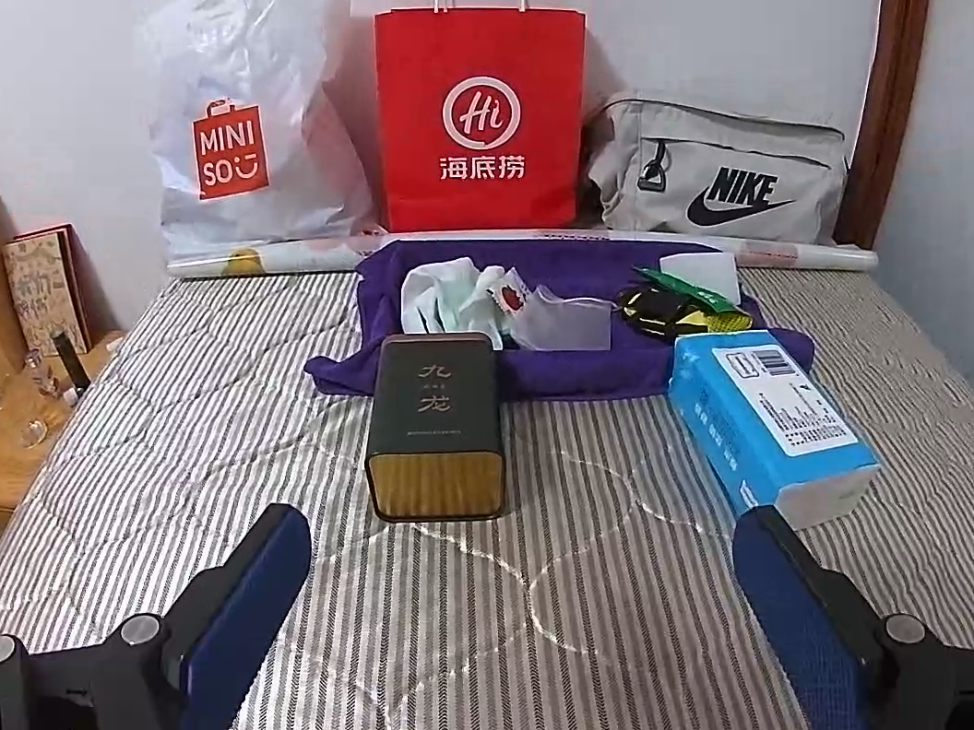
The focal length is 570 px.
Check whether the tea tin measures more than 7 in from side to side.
Nope.

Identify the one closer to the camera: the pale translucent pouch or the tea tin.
The tea tin.

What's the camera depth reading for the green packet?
Approx. 18.1 in.

